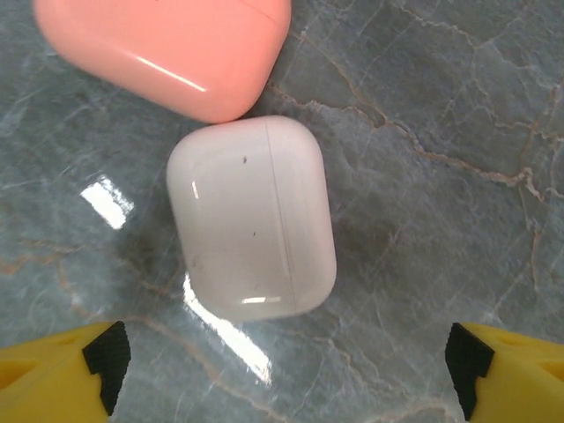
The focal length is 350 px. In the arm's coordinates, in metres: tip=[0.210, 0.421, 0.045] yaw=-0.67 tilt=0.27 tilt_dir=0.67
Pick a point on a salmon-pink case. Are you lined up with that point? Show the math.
Salmon-pink case: at (198, 57)
Spot straight below the gripper: (284, 321)
Gap right in the picture ≈ -0.021 m
Gap up in the picture ≈ 0.073 m
Picture right, in the arm's axes = (cos(yaw), sin(yaw)) = (cos(-0.67), sin(-0.67)) = (0.784, -0.621)
Picture up, in the arm's axes = (-sin(yaw), cos(yaw)) = (0.621, 0.784)
Move = gap right × picture right + gap up × picture up = -0.021 × (0.784, -0.621) + 0.073 × (0.621, 0.784) = (0.029, 0.070) m
New position = tip + move = (0.210, 0.421) + (0.029, 0.070) = (0.239, 0.491) m
Length of the move = √(0.029² + 0.070²) = 0.076 m
Lined up (within 0.02 m)? 0.076 ≥ 0.02, so no
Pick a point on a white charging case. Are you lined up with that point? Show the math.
White charging case: at (245, 180)
Spot straight below the gripper: (284, 321)
Gap right in the picture ≈ -0.010 m
Gap up in the picture ≈ 0.042 m
Picture right, in the arm's axes = (cos(yaw), sin(yaw)) = (cos(-0.67), sin(-0.67)) = (0.784, -0.621)
Picture up, in the arm's axes = (-sin(yaw), cos(yaw)) = (0.621, 0.784)
Move = gap right × picture right + gap up × picture up = -0.010 × (0.784, -0.621) + 0.042 × (0.621, 0.784) = (0.018, 0.039) m
New position = tip + move = (0.210, 0.421) + (0.018, 0.039) = (0.228, 0.460) m
Length of the move = √(0.018² + 0.039²) = 0.043 m
Lined up (within 0.02 m)? 0.043 ≥ 0.02, so no
